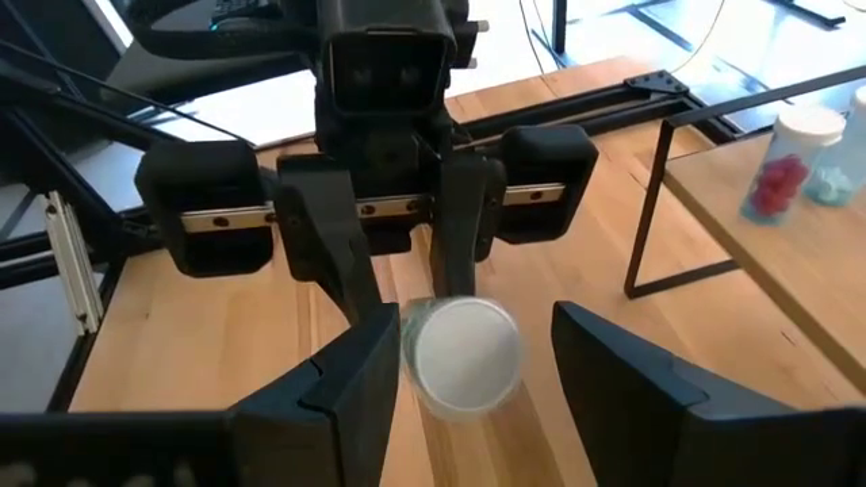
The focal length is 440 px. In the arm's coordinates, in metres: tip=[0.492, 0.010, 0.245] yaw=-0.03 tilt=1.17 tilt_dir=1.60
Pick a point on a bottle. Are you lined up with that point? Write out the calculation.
Bottle: pixel (809, 126)
Spot straight below the gripper: (484, 319)
Offset right in the picture ≈ 0.159 m
Offset up in the picture ≈ 0.120 m
Picture right, in the arm's axes = (cos(yaw), sin(yaw)) = (cos(-0.03), sin(-0.03)) = (1.000, -0.030)
Picture up, in the arm's axes = (-sin(yaw), cos(yaw)) = (0.030, 1.000)
Move = offset right * picture right + offset up * picture up = 0.159 * (1.000, -0.030) + 0.120 * (0.030, 1.000) = (0.163, 0.115) m
Goal = tip + move = (0.492, 0.010) + (0.163, 0.115) = (0.655, 0.125) m
Distance to move = sqrt(0.163^2 + 0.115^2) = 0.199 m
Lined up (within 0.02 m)? 0.199 >= 0.02, so no
